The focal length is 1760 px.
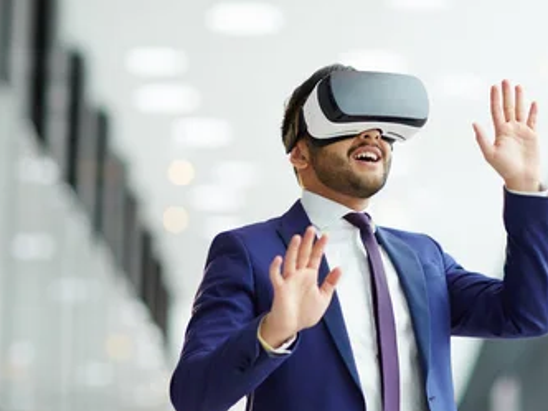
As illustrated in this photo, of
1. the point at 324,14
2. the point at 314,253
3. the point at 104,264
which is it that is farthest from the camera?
the point at 104,264

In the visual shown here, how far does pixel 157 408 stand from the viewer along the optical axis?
20.0 m

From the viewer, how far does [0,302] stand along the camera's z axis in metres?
12.2

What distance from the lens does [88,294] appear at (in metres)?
17.1

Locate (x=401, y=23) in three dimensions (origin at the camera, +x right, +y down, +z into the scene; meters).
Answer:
(0.90, -1.28, 12.39)

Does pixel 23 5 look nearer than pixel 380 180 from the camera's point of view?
No

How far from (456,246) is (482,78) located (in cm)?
224

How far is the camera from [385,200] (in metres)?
16.1

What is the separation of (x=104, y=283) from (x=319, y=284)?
51.7 ft

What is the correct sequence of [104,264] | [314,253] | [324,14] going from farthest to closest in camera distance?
1. [104,264]
2. [324,14]
3. [314,253]

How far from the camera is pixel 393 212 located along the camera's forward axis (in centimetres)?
1598

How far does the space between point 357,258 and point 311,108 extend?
0.24m

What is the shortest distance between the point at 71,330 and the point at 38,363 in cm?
207

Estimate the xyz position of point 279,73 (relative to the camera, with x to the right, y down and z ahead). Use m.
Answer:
(0.04, -1.01, 13.44)

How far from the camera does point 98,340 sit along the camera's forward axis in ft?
57.4

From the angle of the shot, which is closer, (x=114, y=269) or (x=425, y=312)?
(x=425, y=312)

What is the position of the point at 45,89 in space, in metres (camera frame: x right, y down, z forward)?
(-1.77, -0.89, 13.62)

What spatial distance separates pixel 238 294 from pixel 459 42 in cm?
1032

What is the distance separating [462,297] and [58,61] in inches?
438

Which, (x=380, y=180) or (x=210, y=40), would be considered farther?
(x=210, y=40)

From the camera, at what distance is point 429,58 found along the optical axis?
12964 mm

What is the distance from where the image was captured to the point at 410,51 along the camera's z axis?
12.9 m

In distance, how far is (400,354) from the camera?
2.60 metres
